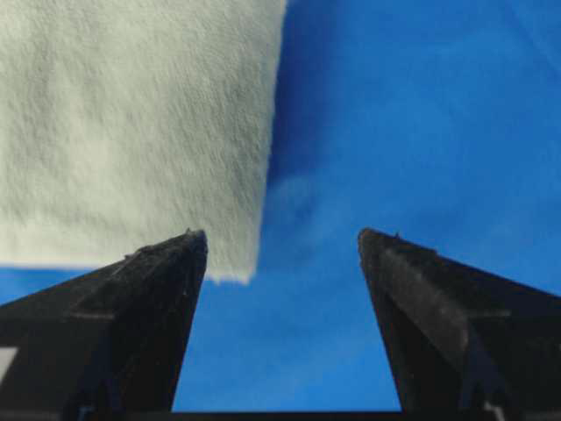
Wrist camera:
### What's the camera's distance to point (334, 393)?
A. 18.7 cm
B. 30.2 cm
B. 30.2 cm

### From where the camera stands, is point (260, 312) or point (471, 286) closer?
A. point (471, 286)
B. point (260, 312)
A. point (471, 286)

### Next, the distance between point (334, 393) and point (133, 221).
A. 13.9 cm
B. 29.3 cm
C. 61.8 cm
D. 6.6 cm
A. 13.9 cm

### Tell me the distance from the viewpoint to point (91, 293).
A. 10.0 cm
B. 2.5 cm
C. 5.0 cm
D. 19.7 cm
A. 10.0 cm

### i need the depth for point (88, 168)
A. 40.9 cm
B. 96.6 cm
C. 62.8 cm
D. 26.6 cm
D. 26.6 cm

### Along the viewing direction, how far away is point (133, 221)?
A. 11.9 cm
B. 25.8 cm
B. 25.8 cm

